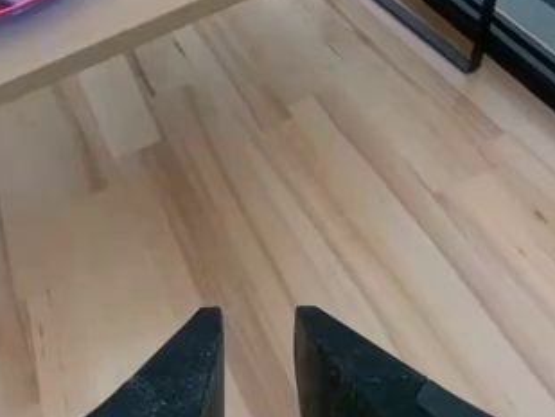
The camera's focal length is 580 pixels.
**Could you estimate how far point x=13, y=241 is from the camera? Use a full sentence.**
From the lens, point x=13, y=241 is about 39.9 cm away.

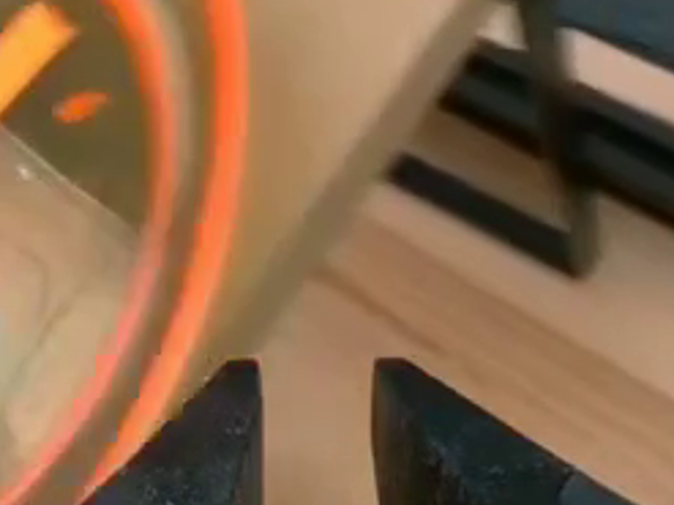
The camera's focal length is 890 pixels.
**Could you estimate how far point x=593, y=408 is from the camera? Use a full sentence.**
From the lens, point x=593, y=408 is about 24.2 cm away.

